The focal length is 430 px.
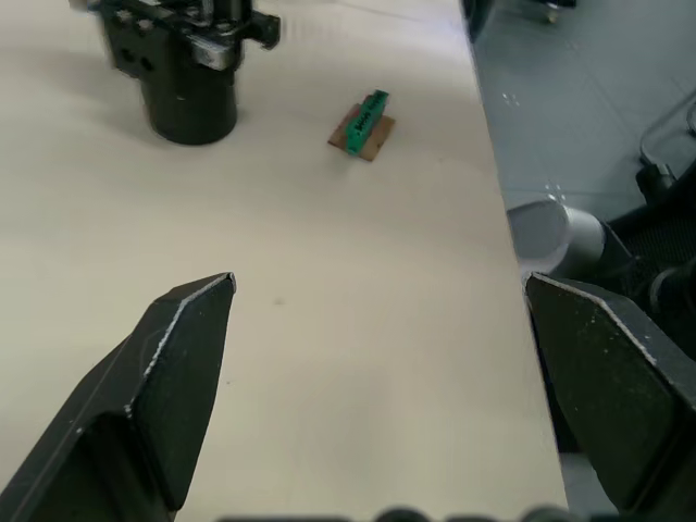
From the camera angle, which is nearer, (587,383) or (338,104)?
(587,383)

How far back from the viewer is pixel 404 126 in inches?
9.92

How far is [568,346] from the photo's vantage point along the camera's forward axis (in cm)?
8.5

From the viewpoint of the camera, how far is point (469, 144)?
0.828 ft

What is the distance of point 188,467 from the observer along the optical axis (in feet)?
0.236

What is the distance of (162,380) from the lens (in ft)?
0.210

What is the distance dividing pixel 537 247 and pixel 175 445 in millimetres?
388

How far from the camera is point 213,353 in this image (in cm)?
8.6

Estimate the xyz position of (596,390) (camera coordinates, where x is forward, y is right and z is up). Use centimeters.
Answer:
(7.4, 4.3, -2.3)

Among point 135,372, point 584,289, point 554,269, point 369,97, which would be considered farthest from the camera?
point 554,269

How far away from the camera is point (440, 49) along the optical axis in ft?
1.023

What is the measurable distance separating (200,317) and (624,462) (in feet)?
0.250

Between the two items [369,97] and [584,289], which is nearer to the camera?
[584,289]

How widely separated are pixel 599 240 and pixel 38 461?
1.426ft

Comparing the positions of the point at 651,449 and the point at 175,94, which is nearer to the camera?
the point at 651,449

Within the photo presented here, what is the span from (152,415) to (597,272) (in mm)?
413

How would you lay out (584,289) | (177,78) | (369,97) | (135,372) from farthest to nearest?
(369,97) → (177,78) → (584,289) → (135,372)

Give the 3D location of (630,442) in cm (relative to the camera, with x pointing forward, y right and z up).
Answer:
(6.6, 4.4, -2.9)

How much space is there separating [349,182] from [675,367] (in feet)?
0.576

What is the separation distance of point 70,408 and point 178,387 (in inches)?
0.59

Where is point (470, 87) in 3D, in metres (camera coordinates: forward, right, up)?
(0.288, 0.082, 0.117)

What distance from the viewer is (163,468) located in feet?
0.208

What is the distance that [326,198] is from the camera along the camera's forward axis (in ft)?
0.698
